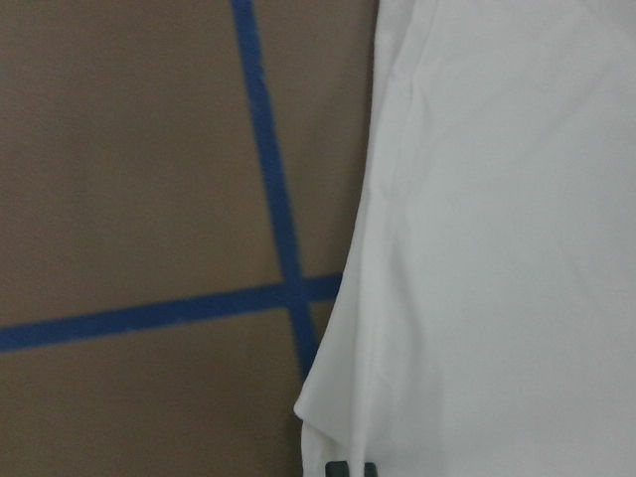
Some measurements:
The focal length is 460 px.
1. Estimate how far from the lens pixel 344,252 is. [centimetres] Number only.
20.4
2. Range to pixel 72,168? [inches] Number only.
8.3
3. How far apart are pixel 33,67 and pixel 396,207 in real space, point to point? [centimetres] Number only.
18.4
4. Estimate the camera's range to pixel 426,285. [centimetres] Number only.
20.3
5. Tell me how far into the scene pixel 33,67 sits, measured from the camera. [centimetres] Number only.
22.0
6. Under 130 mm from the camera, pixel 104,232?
Nope
